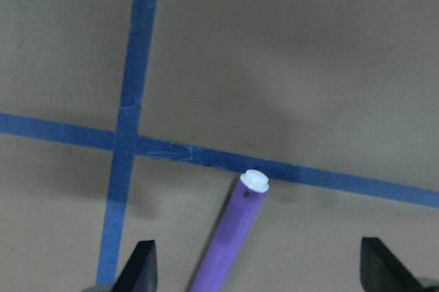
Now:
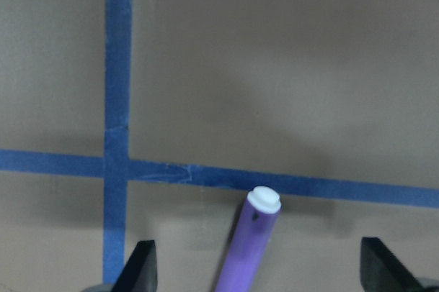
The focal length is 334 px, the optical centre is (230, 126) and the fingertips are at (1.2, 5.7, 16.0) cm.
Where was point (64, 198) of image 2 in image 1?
[74, 166]
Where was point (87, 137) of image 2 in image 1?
[103, 112]
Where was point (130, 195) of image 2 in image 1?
[135, 169]
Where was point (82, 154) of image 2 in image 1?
[96, 128]
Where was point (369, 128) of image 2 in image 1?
[350, 127]
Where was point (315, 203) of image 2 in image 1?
[298, 188]
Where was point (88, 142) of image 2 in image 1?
[103, 117]
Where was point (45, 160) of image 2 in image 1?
[62, 130]
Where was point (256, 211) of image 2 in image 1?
[247, 190]
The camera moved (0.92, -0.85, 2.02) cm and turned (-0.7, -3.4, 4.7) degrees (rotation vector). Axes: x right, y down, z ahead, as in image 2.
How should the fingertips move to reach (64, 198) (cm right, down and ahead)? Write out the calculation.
Match in image 1: (74, 166)
Lens distortion: small
With the camera's turn undone = (74, 166) rotated by (0.7, 3.4, -4.7) degrees = (101, 172)
Disparity in x = 101 - 64 = 37 px
Pixels from centre = 101 - 230 = -129 px
Depth = (focal length × move right - pixels from centre × move ahead) / disparity = (334 × 0.92 - (-129) × 2.02) / 37 = (307.28 - (-260.58)) / 37 = 567.86 / 37 = 15.3 cm
Right of the camera = (x - centre x) × depth / focal length = (64 - 230) × 15.3 / 334 = -7.6 cm
Down from the camera = (y - centre y) × depth / focal length = (198 - 126) × 15.3 / 334 = 3.3 cm
From the fingertips = (right, down, depth) - fingertips = (-7.6, 3.3, 15.3) - (1.2, 5.7, 16.0) = (-8.8, -2.4, -0.7) cm
Between the fingers? no
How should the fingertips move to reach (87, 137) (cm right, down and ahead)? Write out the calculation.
Match in image 1: (103, 112)
Lens distortion: small
With the camera's turn undone = (103, 112) rotated by (0.7, 3.4, -4.7) degrees = (124, 118)
Disparity in x = 124 - 87 = 37 px
Pixels from centre = 124 - 230 = -106 px
Depth = (focal length × move right - pixels from centre × move ahead) / disparity = (334 × 0.92 - (-106) × 2.02) / 37 = (307.28 - (-214.12)) / 37 = 521.4 / 37 = 14.1 cm
Right of the camera = (x - centre x) × depth / focal length = (87 - 230) × 14.1 / 334 = -6.0 cm
Down from the camera = (y - centre y) × depth / focal length = (137 - 126) × 14.1 / 334 = 0.5 cm
From the fingertips = (right, down, depth) - fingertips = (-6.0, 0.5, 14.1) - (1.2, 5.7, 16.0) = (-7.2, -5.2, -1.9) cm
Between the fingers? no
